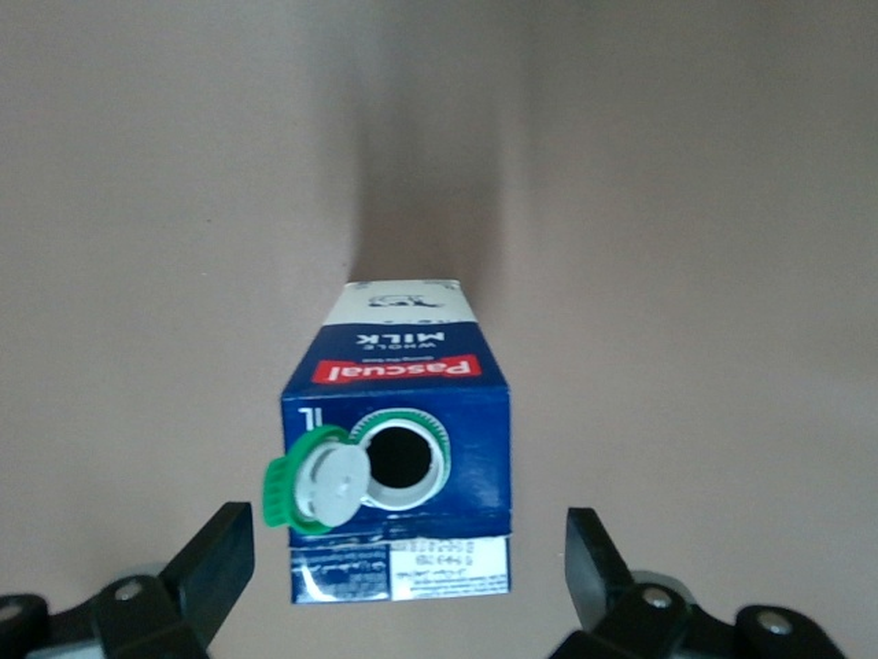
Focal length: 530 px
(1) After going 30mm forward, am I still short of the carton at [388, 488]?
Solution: No
